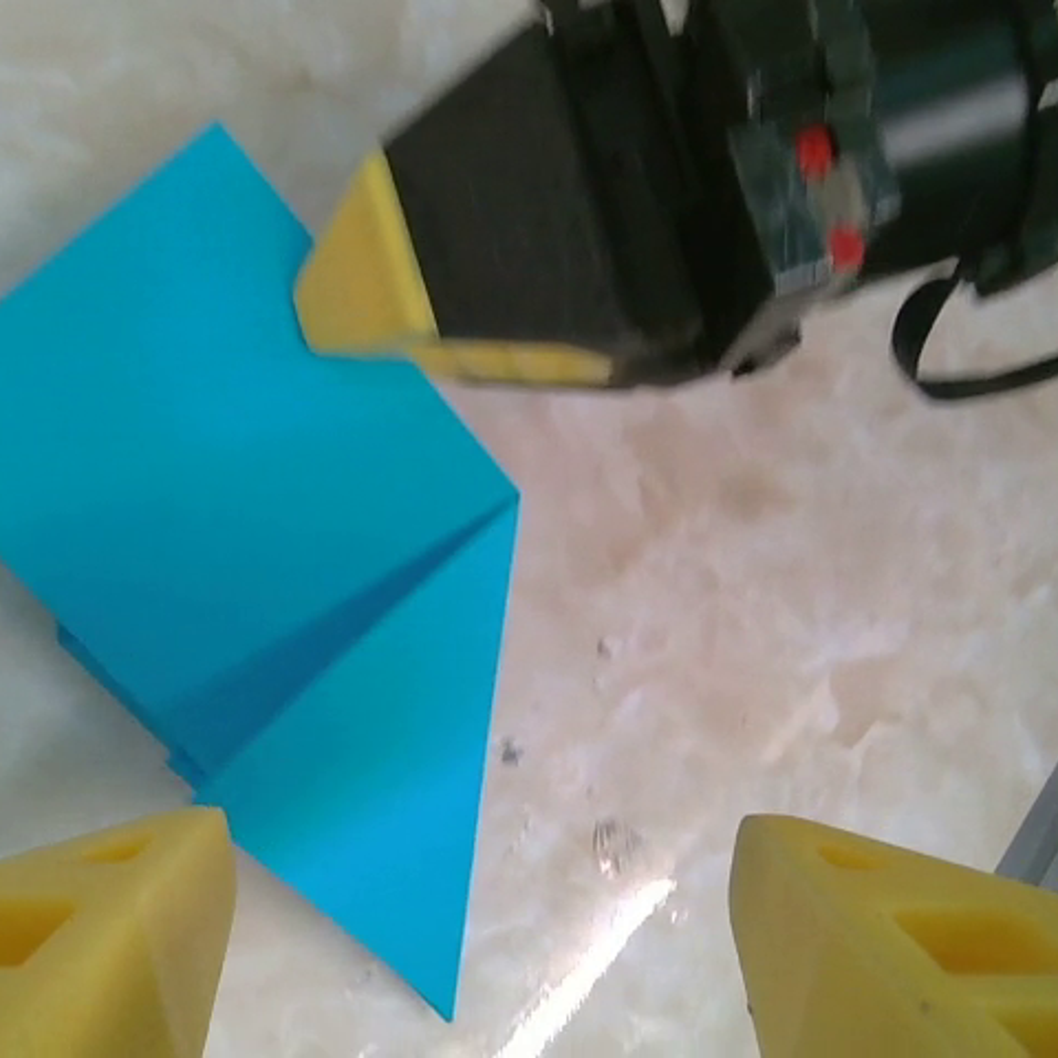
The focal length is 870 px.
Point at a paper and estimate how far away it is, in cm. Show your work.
Location: (263, 530)
Opposite edges: (42, 268), (479, 782)
Size in pixels = √((479 − 42)² + (782 − 268)²) = 675 px
Actual size ≈ 13.6 cm
Distance from the camera = focal length × actual size / size in pixels = 870 × 13.6 / 675 = 17.5 cm
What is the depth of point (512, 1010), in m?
0.219
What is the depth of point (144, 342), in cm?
17.2
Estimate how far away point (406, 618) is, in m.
0.176
